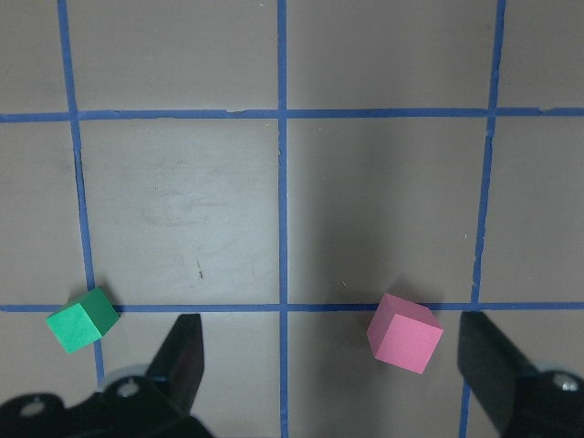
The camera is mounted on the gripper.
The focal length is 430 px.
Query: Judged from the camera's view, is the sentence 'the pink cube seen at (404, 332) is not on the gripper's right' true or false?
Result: False.
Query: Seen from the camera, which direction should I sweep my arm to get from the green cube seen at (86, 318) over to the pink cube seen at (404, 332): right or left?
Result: Right.
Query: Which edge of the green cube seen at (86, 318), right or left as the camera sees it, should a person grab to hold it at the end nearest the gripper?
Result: Right.
